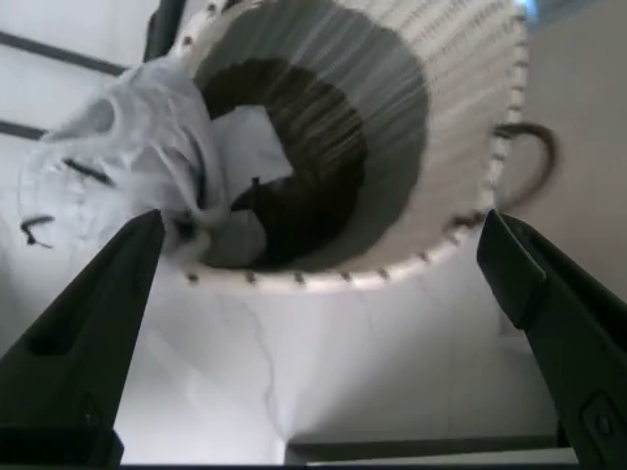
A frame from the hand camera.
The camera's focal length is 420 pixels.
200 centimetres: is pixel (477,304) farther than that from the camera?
no
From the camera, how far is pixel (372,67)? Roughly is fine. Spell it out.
sixty-eight centimetres
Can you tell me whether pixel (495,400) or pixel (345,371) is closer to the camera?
pixel (345,371)
